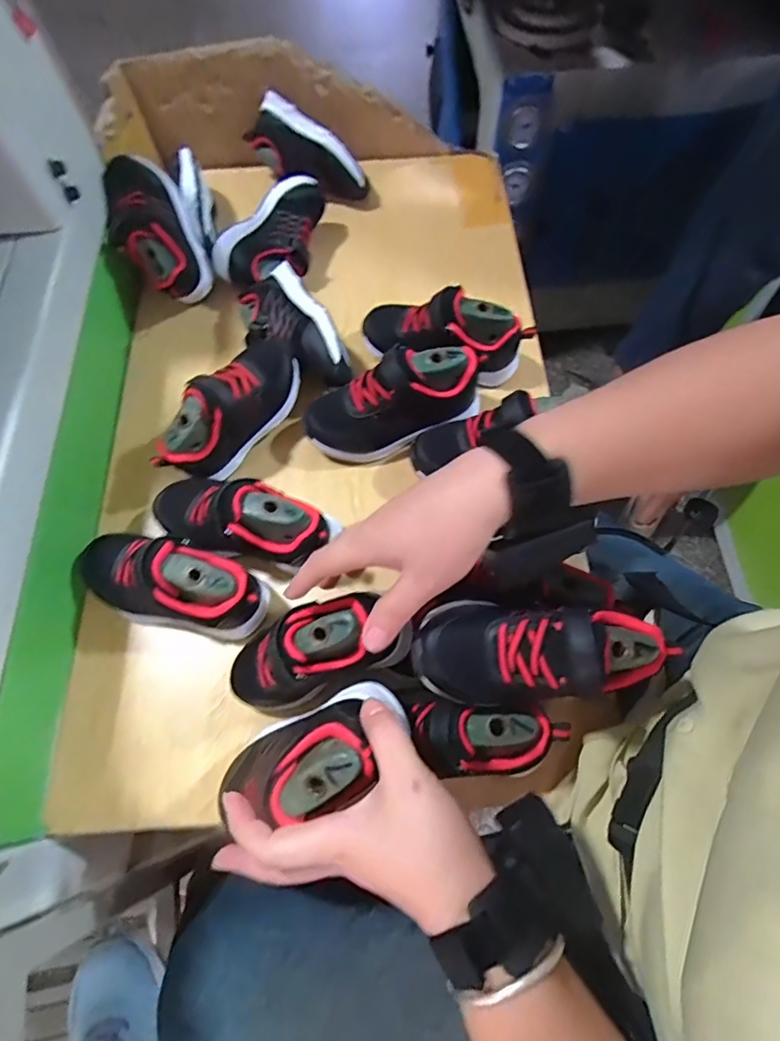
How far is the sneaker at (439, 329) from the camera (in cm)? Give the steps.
Edges: (368, 313), (519, 359)
Actual span parallel to the image plane: about 16.8 cm
Apparent span = sqrt((519 - 368)^2 + (359 - 313)^2) = 158 px
Focal length: about 520 px
Distance from the camera = focal length * actual span / apparent span = 520 * 16.8 / 158 = 55.3 cm
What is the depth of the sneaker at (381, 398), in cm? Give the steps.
Edges: (311, 441), (477, 357)
Actual span parallel to the image plane: about 18.4 cm
Apparent span = sqrt((477 - 311)^2 + (441 - 357)^2) = 186 px
Distance from the camera = focal length * actual span / apparent span = 520 * 18.4 / 186 = 51.4 cm
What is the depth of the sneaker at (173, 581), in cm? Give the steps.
Edges: (77, 560), (270, 608)
Actual span parallel to the image plane: about 17.0 cm
Apparent span = sqrt((270 - 77)^2 + (608 - 560)^2) = 199 px
Distance from the camera = focal length * actual span / apparent span = 520 * 17.0 / 199 = 44.4 cm
